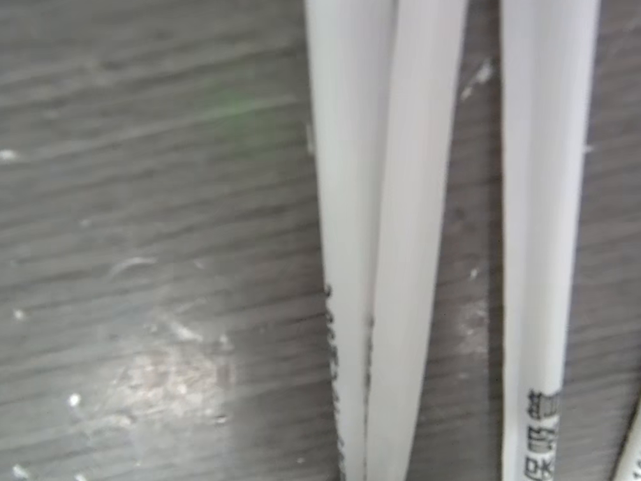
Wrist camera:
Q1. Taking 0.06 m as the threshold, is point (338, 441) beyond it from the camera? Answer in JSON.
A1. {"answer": true}

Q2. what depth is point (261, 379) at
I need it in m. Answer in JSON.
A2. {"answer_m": 0.079}

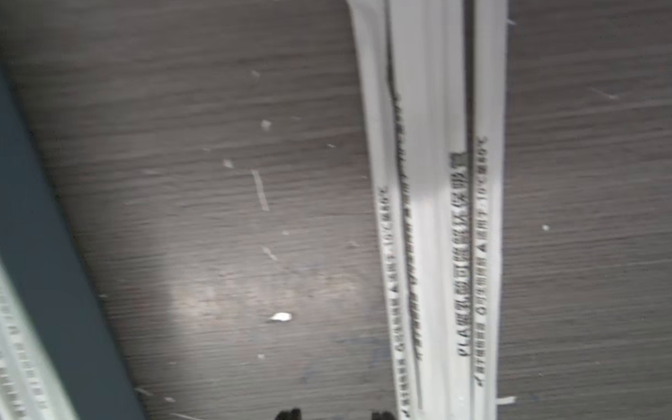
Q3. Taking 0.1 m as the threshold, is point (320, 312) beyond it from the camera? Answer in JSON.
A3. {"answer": true}

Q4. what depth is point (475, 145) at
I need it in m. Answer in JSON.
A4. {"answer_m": 0.146}

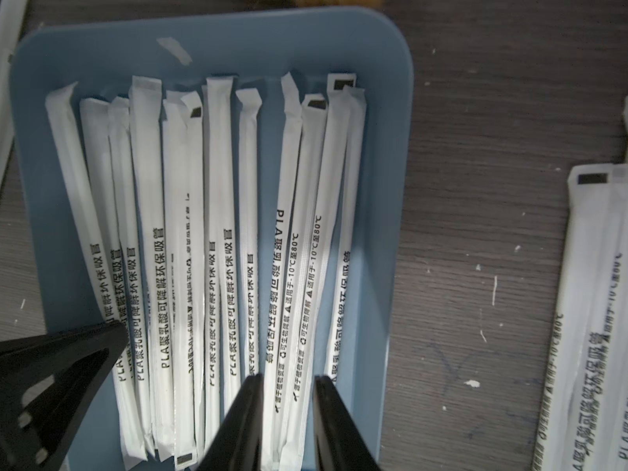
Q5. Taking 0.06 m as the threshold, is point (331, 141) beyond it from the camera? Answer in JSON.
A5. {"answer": true}

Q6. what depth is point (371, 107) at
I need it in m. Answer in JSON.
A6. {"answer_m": 0.137}

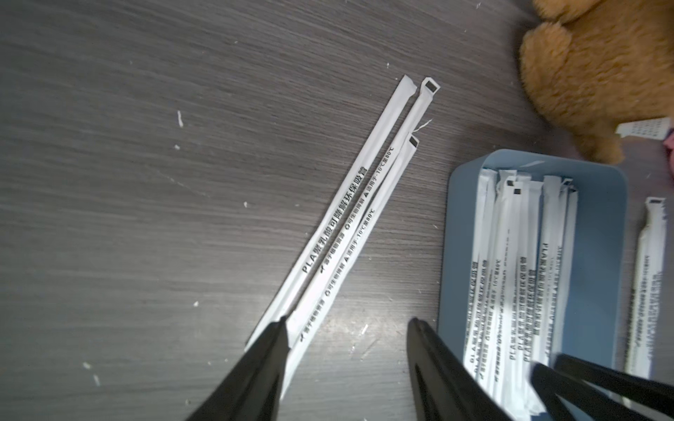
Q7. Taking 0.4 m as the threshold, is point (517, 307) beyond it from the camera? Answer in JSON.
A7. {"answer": false}

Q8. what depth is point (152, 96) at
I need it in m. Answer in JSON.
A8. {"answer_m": 0.155}

